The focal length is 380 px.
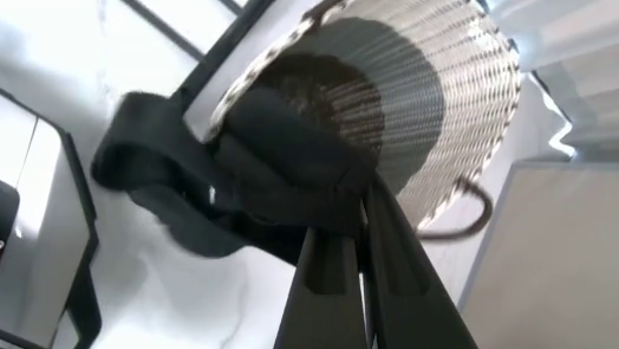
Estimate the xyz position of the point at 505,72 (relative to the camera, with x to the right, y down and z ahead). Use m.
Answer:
(0.329, -0.171, 0.637)

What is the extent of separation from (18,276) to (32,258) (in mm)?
26

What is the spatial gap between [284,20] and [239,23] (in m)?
0.127

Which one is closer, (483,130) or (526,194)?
(483,130)

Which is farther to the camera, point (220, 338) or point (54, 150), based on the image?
point (220, 338)

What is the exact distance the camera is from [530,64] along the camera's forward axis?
3.937 feet

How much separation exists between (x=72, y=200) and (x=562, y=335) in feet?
3.585

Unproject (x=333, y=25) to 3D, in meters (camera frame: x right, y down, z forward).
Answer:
(0.040, -0.245, 0.637)

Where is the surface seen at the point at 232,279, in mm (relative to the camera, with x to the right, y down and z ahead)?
(-172, 235, 850)

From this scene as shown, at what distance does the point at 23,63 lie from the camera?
27.49 inches

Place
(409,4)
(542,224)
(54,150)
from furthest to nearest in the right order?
(542,224), (409,4), (54,150)

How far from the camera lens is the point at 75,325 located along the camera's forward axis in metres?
0.708

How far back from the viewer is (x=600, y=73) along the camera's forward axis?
115.6 centimetres

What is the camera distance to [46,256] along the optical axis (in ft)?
1.640

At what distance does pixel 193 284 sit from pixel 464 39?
707 mm

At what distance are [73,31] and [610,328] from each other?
1318mm

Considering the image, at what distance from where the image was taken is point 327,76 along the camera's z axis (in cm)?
85.3

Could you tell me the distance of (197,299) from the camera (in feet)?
2.680

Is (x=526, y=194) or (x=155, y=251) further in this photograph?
(x=526, y=194)

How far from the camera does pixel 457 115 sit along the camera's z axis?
0.711m

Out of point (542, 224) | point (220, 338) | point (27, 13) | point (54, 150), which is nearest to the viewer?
point (54, 150)

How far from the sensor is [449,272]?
113.5 centimetres

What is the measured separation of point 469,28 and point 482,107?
0.136 meters
